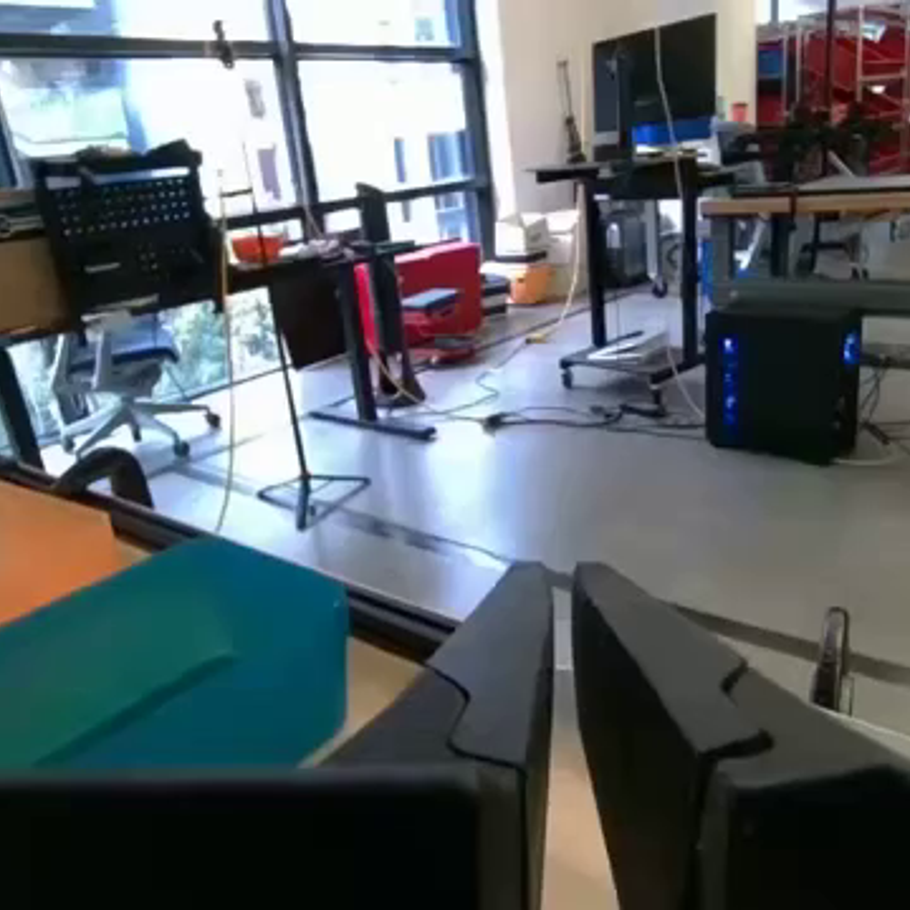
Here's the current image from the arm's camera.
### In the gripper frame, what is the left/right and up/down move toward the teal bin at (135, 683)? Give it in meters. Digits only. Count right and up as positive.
(-0.192, -0.199)

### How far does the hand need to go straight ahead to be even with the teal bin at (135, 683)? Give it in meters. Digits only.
0.251

